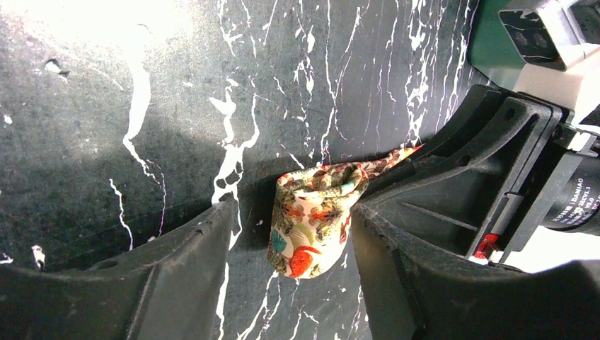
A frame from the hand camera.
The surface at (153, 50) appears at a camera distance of eleven centimetres.
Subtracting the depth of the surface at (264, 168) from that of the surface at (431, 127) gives seventeen centimetres.
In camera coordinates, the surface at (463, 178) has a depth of eighteen centimetres.
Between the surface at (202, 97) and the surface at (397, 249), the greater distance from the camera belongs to the surface at (202, 97).
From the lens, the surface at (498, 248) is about nineteen centimetres away.
